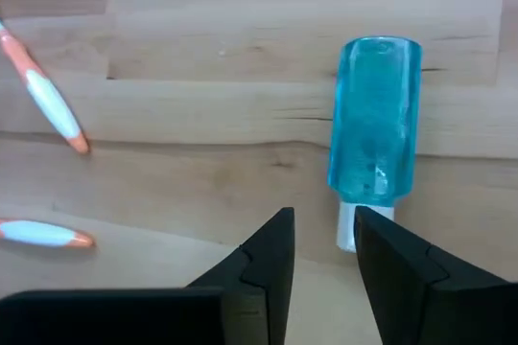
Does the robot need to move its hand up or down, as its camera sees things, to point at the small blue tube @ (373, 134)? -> up
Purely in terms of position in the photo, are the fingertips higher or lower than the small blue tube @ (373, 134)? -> lower
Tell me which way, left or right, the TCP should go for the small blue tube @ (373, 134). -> right
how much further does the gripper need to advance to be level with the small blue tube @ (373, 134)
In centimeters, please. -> 2.5
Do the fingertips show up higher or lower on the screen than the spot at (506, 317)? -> higher
